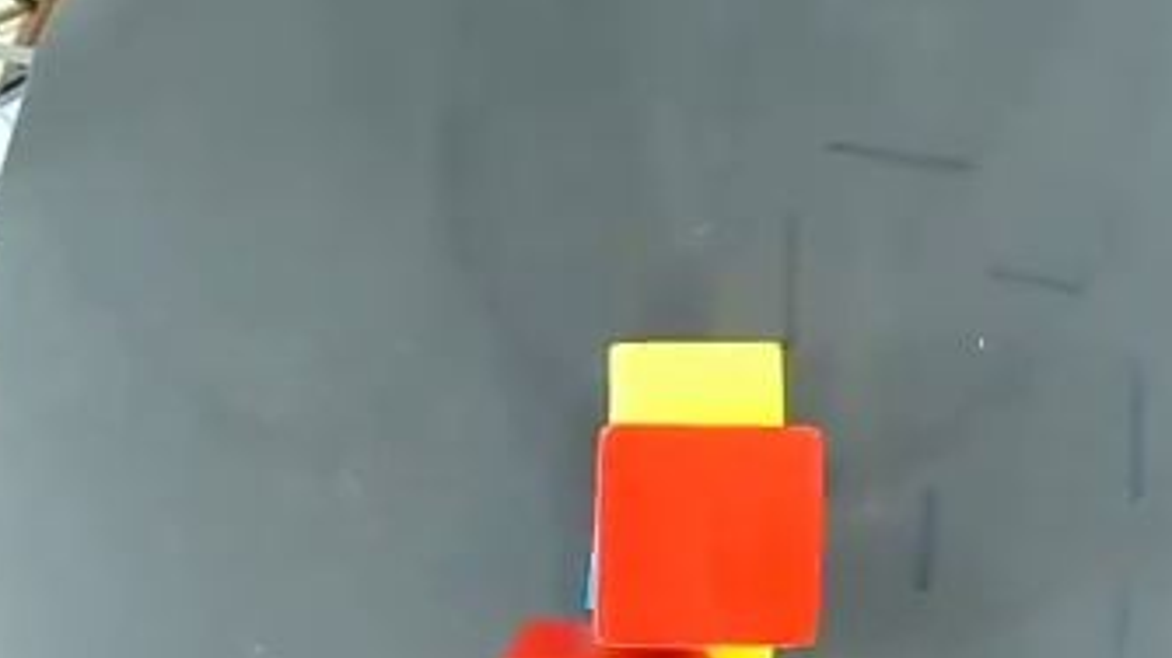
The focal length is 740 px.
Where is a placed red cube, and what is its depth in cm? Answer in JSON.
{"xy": [708, 512], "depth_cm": 9.4}
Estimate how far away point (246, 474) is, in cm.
21.0
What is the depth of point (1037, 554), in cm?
21.3
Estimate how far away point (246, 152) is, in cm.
21.7
